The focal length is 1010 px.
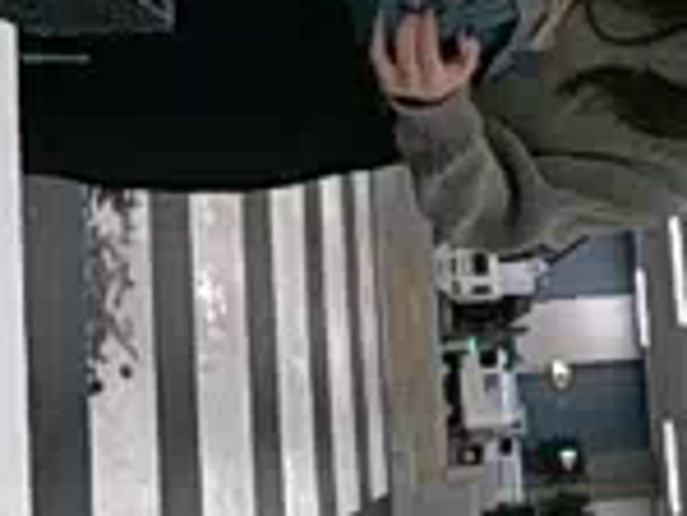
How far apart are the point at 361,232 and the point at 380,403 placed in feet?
3.606

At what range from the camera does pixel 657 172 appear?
124.9 centimetres

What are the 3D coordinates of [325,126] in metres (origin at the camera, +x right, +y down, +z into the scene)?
(-0.017, -0.163, 1.285)

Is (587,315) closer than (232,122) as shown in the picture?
No

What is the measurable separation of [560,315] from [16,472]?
9.528m

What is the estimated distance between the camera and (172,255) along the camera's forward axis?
3141 millimetres

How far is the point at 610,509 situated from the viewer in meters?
9.725

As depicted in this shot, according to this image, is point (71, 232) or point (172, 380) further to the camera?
point (172, 380)

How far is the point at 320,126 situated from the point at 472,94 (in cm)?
19.4

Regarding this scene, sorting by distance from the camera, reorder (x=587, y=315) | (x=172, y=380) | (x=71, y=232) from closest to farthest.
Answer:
1. (x=71, y=232)
2. (x=172, y=380)
3. (x=587, y=315)

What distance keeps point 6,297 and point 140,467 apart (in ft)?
7.102

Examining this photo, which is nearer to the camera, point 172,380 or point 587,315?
point 172,380

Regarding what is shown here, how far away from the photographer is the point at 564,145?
4.054ft

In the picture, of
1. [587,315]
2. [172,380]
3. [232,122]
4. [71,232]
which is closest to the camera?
[232,122]

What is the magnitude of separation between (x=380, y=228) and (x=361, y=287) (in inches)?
32.61

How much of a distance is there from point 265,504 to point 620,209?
2.814 metres

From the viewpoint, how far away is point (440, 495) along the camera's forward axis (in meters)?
6.707

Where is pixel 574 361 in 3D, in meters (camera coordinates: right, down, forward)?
(2.302, 1.036, 9.757)

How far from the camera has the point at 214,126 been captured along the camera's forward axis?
4.210 ft

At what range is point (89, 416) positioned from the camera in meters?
2.532

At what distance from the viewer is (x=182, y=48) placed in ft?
4.101

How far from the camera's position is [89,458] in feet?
8.238

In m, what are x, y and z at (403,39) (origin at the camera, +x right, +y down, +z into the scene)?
(0.060, -0.207, 0.963)
